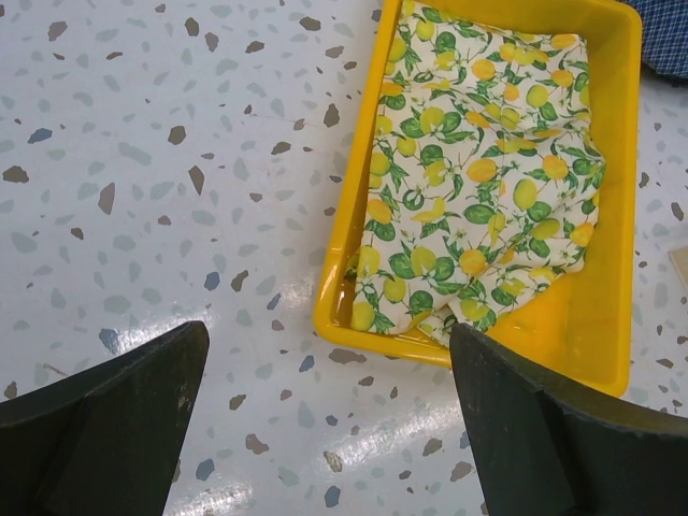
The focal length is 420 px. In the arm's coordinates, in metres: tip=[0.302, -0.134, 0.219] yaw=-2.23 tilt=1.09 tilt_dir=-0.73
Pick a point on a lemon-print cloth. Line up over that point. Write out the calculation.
Lemon-print cloth: pixel (488, 167)
Going straight down, the gripper lands at: (305, 351)
Offset right in the image ≈ 0.144 m
Offset up in the image ≈ 0.147 m
Image right, in the arm's axes = (cos(yaw), sin(yaw)) = (cos(-2.23), sin(-2.23)) = (-0.612, -0.790)
Image up, in the arm's axes = (-sin(yaw), cos(yaw)) = (0.790, -0.612)
Move = offset right × image right + offset up × image up = 0.144 × (-0.612, -0.790) + 0.147 × (0.790, -0.612) = (0.028, -0.204) m
Target = tip + move = (0.302, -0.134) + (0.028, -0.204) = (0.330, -0.338) m
Distance to move = √(0.028² + (-0.204)²) = 0.206 m
Lined up before the move (within 0.02 m)? 0.206 ≥ 0.02, so no
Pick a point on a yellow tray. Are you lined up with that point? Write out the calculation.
Yellow tray: pixel (574, 328)
Going straight down, the gripper lands at: (305, 351)
Offset right in the image ≈ 0.238 m
Offset up in the image ≈ 0.020 m
Image right, in the arm's axes = (cos(yaw), sin(yaw)) = (cos(-2.23), sin(-2.23)) = (-0.612, -0.790)
Image up, in the arm's axes = (-sin(yaw), cos(yaw)) = (0.790, -0.612)
Move = offset right × image right + offset up × image up = 0.238 × (-0.612, -0.790) + 0.020 × (0.790, -0.612) = (-0.130, -0.200) m
Target = tip + move = (0.302, -0.134) + (-0.130, -0.200) = (0.172, -0.334) m
Distance to move = √((-0.130)² + (-0.200)²) = 0.239 m
Lined up (within 0.02 m)? 0.239 ≥ 0.02, so no
